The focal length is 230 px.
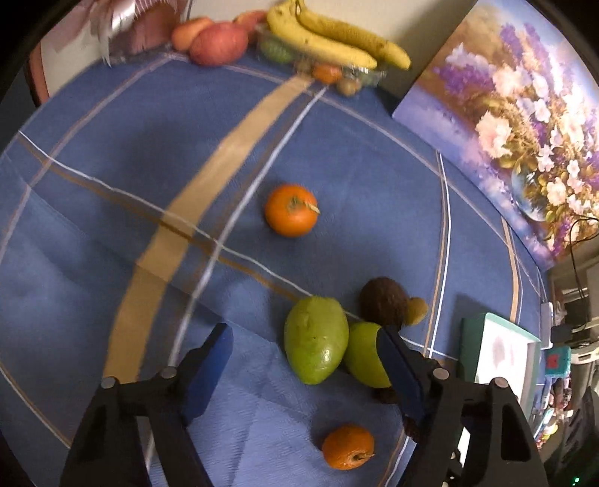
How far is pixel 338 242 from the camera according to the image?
0.568 feet

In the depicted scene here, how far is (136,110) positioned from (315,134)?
193mm

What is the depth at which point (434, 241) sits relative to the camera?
0.212 metres

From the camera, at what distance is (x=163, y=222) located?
0.134 metres

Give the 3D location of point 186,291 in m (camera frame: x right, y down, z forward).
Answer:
(-0.072, 0.017, 0.129)

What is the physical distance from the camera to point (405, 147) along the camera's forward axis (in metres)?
0.251

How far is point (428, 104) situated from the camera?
0.231 meters

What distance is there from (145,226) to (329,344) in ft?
0.461

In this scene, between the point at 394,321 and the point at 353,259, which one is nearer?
the point at 394,321

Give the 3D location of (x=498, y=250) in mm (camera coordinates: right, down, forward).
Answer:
(312, -21, 267)

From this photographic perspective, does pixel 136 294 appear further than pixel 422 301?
No

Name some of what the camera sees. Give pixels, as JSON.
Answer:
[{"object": "blue striped tablecloth", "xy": [94, 187]}]

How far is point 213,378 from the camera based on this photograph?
3.19 inches

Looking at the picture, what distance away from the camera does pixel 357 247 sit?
7.00 inches

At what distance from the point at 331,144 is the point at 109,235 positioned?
209 mm

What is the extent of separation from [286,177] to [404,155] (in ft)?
0.545

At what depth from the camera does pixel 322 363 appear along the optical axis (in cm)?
11.7

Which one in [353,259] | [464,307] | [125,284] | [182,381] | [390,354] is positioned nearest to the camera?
[182,381]
